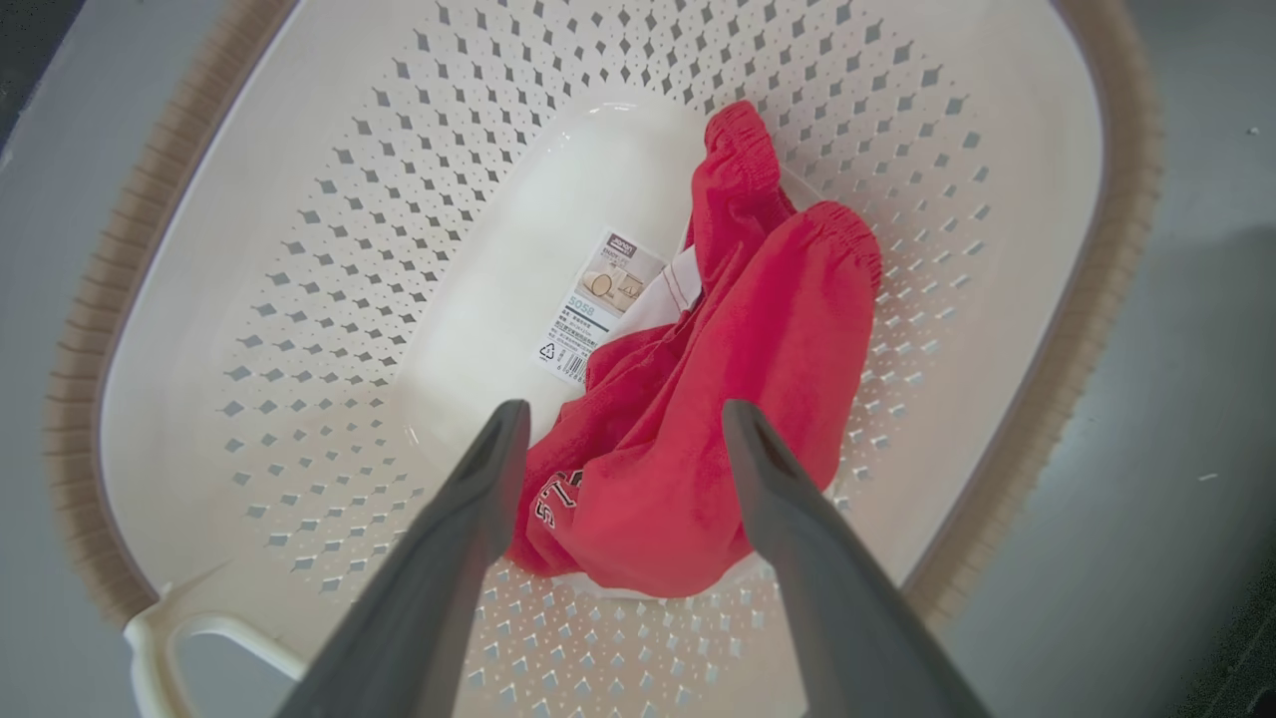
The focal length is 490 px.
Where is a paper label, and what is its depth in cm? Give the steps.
Position in the image: (598, 300)
Endpoints: (558, 376), (636, 245)
Apparent span = sqrt((636 - 558)^2 + (376 - 245)^2) = 152 px
Real span: about 8.7 cm
Depth = focal length * real span / apparent span = 490 * 8.7 / 152 = 28.0 cm
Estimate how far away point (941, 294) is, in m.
0.16
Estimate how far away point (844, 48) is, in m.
0.17
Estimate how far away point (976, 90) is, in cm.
14.2
